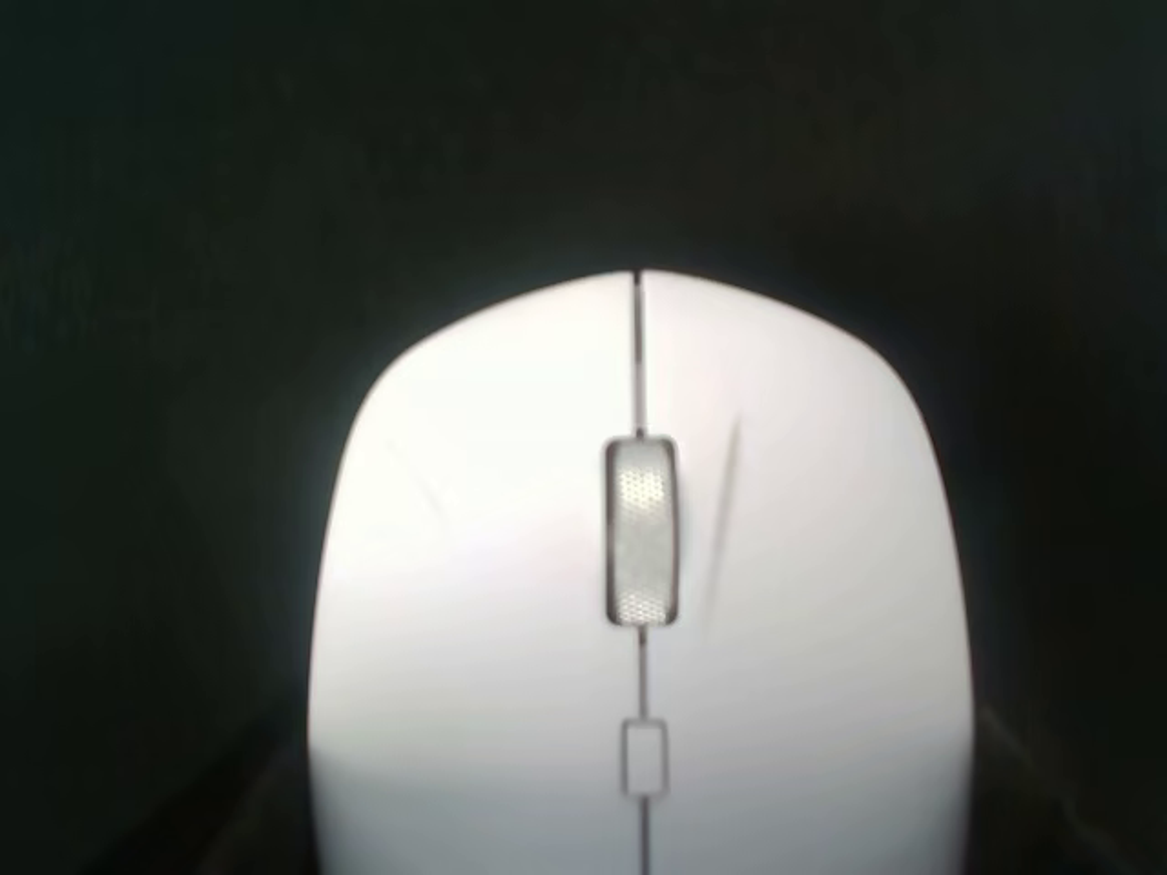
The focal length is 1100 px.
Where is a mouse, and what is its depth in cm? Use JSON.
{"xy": [639, 627], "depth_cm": 9.5}
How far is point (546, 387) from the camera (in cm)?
9.9
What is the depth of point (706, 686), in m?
0.095
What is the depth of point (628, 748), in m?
0.095
